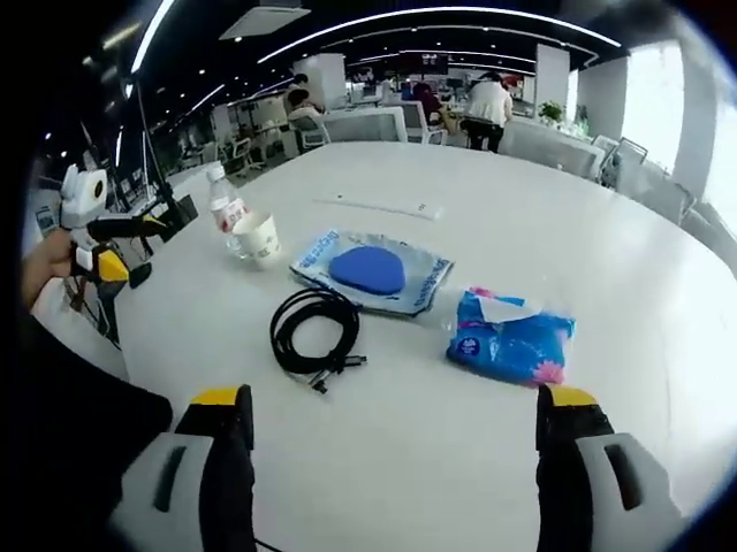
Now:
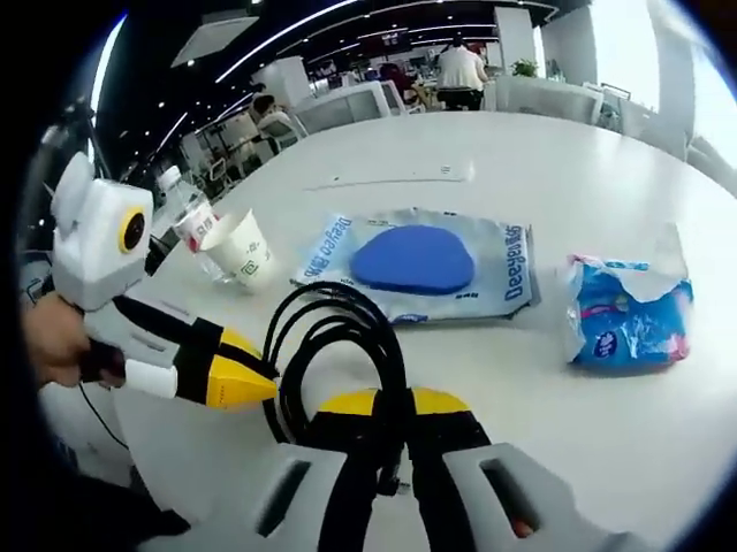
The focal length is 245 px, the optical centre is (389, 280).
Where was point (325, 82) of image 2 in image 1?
[361, 86]
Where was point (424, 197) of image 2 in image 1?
[396, 226]
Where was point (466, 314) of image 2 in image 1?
[386, 308]
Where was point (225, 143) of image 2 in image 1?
[253, 122]
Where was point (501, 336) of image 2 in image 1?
[406, 327]
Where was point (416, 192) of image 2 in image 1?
[392, 222]
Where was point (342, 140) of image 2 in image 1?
[356, 158]
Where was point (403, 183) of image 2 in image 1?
[386, 212]
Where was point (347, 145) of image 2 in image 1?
[358, 164]
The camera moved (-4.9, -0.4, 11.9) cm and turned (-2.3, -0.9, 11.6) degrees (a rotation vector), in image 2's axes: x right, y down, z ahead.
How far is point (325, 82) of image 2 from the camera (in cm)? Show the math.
Match in image 1: (361, 86)
Lens distortion: too large to triangulate
Estimated depth ≈ 262.1 cm
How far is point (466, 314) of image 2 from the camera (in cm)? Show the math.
Match in image 1: (386, 308)
Lens distortion: small
Without the rotation = (386, 308) rotated by (2.3, 0.9, -11.6) degrees = (395, 298)
Parallax in x = 395 − 466 = -71 px
Pixels from centre = 395 − 389 = 6 px
Depth = (focal length × move right − pixels from centre × move ahead) ÷ parallax = (245 × (-4.9) − 6 × 11.9) ÷ (-71) = (-1200.5 − 71.4) ÷ (-71) = -1271.9 ÷ (-71) = 17.9 cm
